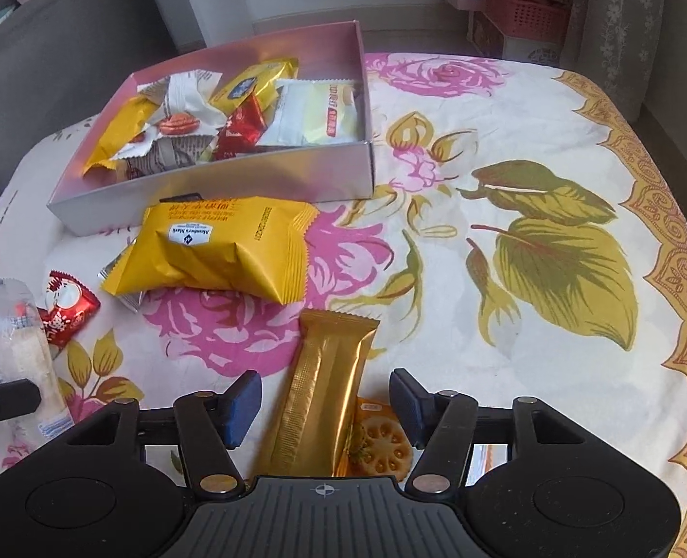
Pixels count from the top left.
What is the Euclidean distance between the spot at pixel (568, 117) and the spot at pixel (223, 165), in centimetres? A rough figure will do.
approx 29 centimetres
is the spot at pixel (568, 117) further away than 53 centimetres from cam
no
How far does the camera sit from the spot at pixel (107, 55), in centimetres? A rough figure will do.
The spot at pixel (107, 55) sits about 61 centimetres away.
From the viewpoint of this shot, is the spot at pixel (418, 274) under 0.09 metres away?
no
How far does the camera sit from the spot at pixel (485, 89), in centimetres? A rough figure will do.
Depth: 28 centimetres.
